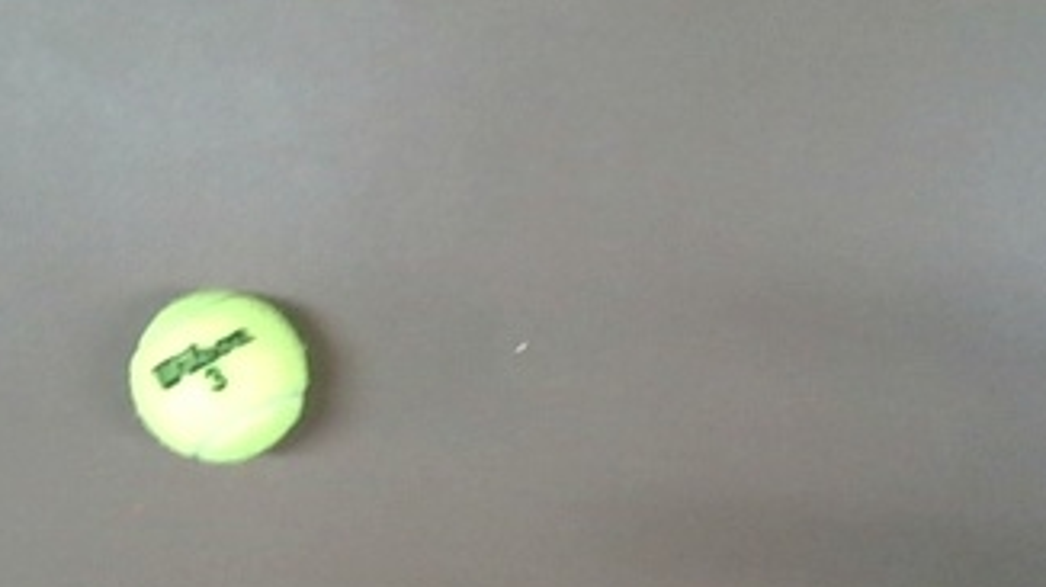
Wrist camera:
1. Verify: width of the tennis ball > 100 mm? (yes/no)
no
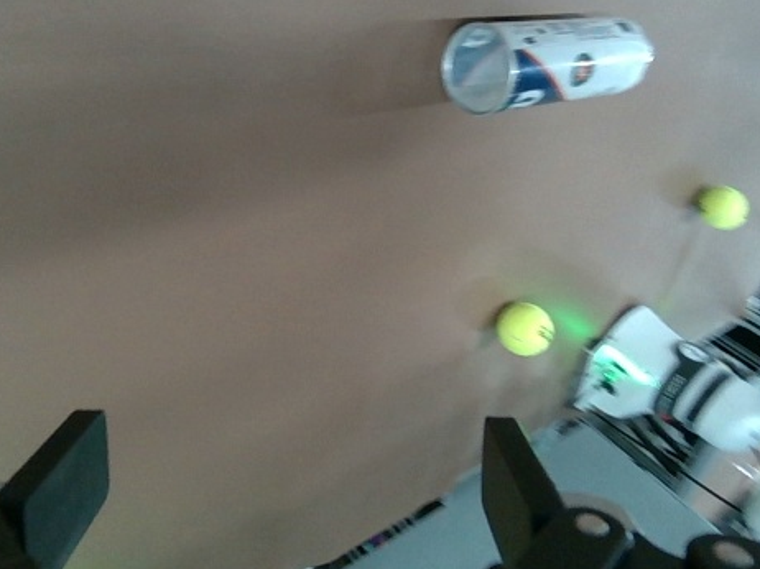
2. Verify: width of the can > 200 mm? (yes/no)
no
